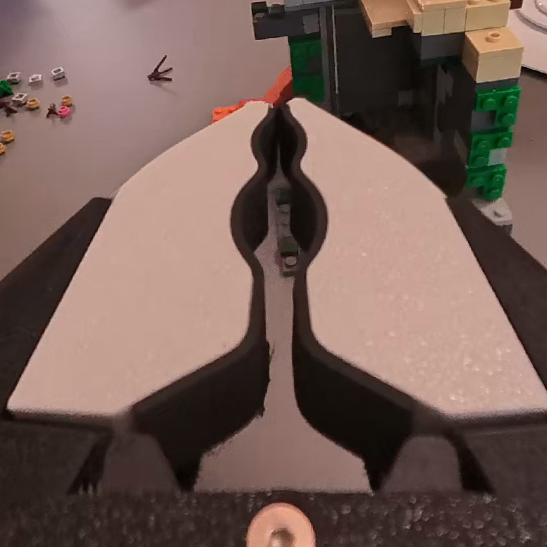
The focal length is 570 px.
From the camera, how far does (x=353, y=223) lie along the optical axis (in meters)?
0.09

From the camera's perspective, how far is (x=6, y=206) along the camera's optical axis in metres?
0.30

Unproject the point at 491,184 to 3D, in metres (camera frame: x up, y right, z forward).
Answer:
(0.038, 0.090, 0.229)

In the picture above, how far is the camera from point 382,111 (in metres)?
0.29

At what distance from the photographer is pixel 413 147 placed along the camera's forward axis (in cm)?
27.8

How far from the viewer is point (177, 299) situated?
0.263ft

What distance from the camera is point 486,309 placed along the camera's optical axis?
79 mm

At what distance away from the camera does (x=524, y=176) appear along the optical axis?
26.6 cm

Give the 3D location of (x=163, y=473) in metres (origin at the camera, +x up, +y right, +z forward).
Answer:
(-0.019, -0.011, 0.064)

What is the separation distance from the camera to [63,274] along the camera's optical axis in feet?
0.27

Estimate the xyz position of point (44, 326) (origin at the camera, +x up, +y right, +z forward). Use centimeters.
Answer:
(-0.6, -2.9, 7.7)

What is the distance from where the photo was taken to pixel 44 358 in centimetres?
7.4
